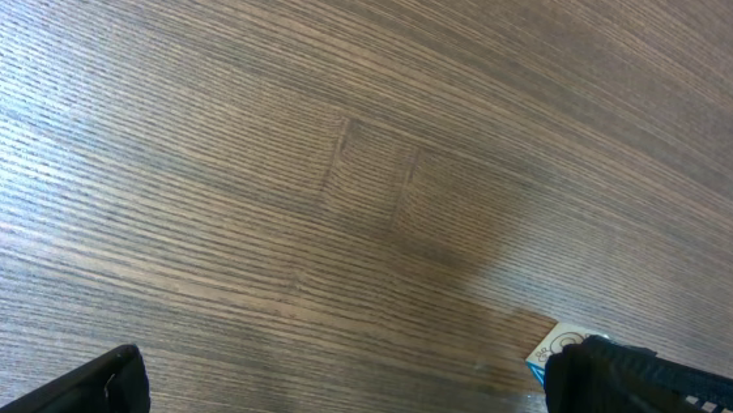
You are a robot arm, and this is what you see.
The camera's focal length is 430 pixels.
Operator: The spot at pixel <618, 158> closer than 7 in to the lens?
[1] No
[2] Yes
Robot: 1
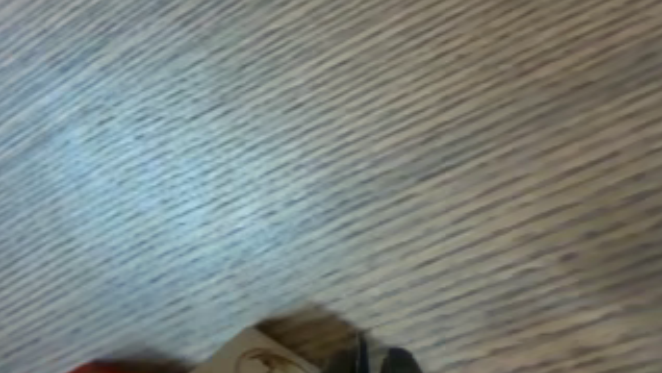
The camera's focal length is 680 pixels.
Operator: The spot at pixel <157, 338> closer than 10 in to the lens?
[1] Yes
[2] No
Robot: 1
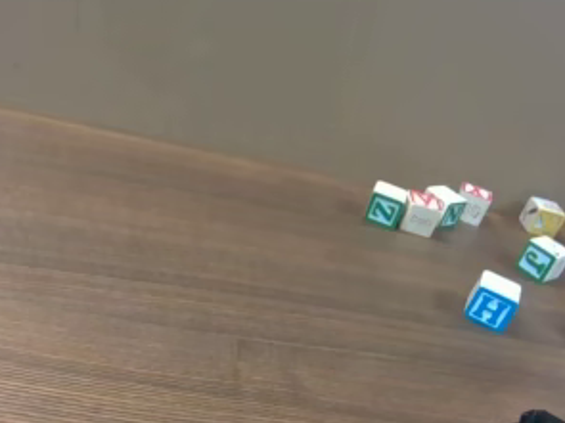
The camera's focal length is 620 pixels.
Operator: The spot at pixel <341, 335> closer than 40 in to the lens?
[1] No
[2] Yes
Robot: 2
